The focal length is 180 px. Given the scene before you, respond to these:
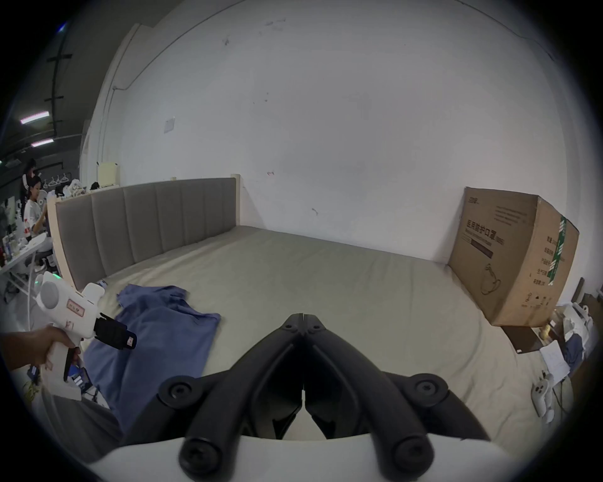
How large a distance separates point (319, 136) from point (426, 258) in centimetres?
101.4

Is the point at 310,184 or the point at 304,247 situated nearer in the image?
the point at 304,247

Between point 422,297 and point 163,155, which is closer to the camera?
point 422,297

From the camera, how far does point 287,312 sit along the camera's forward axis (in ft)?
1.56

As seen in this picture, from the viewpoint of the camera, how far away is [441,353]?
0.31 m

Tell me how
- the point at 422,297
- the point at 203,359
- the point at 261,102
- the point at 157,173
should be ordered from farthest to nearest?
the point at 157,173, the point at 261,102, the point at 422,297, the point at 203,359

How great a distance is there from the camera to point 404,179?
881mm

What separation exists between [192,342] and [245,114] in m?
1.41

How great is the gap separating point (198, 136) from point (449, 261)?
2.17m

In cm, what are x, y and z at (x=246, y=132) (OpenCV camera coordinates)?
(-40.3, -79.4, 111.4)

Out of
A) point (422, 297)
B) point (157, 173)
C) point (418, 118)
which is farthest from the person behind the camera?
point (157, 173)

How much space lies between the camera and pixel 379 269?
77.8cm

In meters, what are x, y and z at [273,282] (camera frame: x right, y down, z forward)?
(-0.098, 0.146, 0.614)

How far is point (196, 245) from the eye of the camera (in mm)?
863

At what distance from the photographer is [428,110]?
682mm

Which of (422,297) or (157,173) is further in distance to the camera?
(157,173)

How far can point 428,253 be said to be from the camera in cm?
93.9

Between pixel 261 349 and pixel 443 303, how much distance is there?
0.74 metres

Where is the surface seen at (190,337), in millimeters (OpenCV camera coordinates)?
(-262, 227, 331)

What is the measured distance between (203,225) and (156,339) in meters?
0.81

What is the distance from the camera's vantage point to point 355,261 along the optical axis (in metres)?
0.84

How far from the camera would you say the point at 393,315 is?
0.47 meters

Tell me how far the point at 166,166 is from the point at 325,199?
5.794 ft
